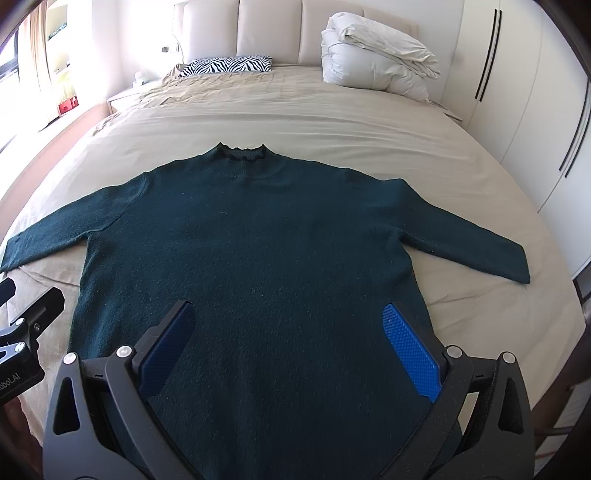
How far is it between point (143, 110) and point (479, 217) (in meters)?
1.117

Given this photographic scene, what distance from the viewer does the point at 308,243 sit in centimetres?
30.1

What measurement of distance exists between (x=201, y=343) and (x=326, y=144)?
46.6 centimetres

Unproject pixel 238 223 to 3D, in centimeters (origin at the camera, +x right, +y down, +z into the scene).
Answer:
(-7.0, -2.0, 31.0)

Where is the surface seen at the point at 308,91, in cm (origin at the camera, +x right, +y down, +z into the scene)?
(8.1, -63.6, 84.6)

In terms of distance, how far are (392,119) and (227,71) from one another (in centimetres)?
108.1

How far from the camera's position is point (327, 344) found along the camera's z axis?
0.219 meters

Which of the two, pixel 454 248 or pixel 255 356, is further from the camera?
pixel 454 248

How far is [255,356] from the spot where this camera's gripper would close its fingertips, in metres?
0.114

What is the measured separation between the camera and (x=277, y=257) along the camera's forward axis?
0.924 feet

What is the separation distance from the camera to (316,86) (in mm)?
934

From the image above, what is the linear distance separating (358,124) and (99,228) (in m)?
0.687

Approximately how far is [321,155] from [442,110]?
1670mm

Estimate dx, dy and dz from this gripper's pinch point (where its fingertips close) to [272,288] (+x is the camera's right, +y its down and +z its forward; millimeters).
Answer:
(-20, 21, 124)

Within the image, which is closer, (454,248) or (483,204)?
(454,248)

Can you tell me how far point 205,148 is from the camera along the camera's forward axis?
1.481 ft

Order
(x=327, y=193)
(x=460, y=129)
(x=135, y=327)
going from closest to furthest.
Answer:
(x=135, y=327)
(x=327, y=193)
(x=460, y=129)

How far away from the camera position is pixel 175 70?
45.80 inches

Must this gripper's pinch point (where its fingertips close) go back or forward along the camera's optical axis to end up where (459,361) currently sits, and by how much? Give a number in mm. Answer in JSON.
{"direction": "back", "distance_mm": 71}

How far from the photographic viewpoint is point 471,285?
278mm

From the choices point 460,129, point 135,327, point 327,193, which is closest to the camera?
point 135,327

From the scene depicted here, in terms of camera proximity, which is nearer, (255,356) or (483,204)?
(255,356)

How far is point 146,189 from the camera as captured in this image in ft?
1.120

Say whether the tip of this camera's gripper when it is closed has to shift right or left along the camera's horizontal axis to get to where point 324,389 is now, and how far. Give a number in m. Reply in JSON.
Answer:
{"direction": "right", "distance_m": 0.033}

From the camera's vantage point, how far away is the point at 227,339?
0.691 ft

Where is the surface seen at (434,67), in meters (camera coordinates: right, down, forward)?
(0.792, -0.933, 0.793)

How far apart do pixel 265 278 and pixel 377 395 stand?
0.597 ft
